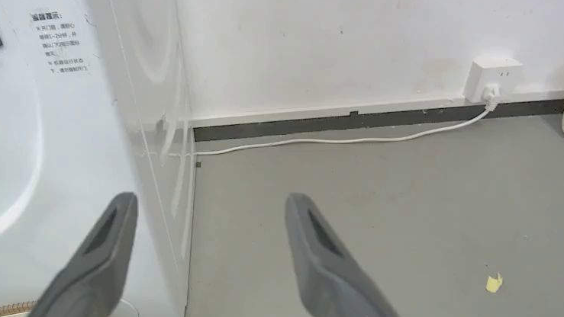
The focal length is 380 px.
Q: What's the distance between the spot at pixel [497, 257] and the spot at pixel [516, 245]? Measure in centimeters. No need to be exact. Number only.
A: 5
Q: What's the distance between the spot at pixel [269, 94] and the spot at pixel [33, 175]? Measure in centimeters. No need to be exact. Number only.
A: 63
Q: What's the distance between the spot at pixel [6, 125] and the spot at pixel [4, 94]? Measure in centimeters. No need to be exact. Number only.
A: 3
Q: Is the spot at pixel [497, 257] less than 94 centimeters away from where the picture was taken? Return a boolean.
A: true
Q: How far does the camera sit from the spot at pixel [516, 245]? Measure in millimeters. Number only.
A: 737
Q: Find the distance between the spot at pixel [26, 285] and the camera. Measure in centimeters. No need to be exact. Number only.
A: 42
